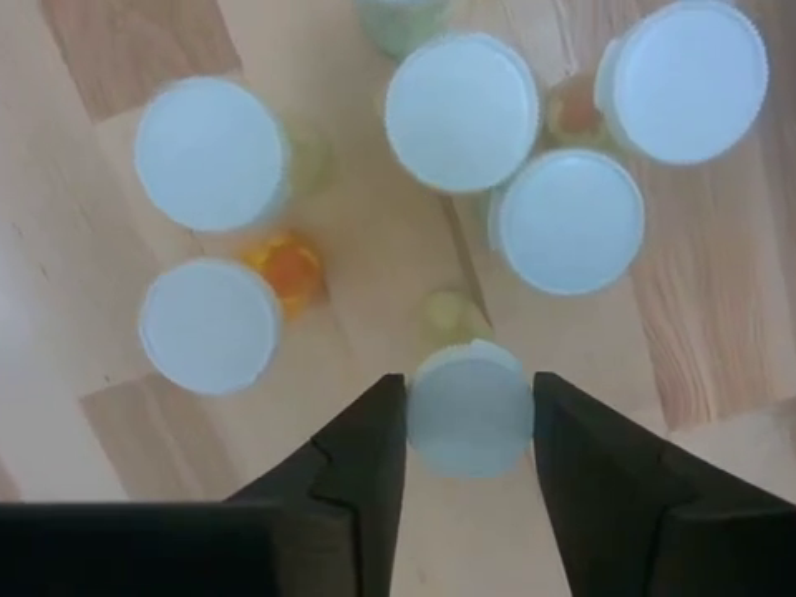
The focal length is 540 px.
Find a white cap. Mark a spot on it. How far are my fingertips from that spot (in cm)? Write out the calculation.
Where the fingertips would meet: pixel (473, 393), depth ≈ 10.9 cm
White cap: pixel (211, 309), depth ≈ 10.0 cm
Ahead = object depth - fingertip depth = 10.0 - 10.9 = -0.9 cm
Right of the fingertips ≈ -5.0 cm
Down from the fingertips ≈ -1.7 cm
Straight-line distance = √(ahead² + right² + down²) = √((-0.9)² + (-5.0)² + (-1.7)²) = 5.4 cm
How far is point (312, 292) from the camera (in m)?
0.159
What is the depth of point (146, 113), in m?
0.092
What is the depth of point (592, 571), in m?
0.076
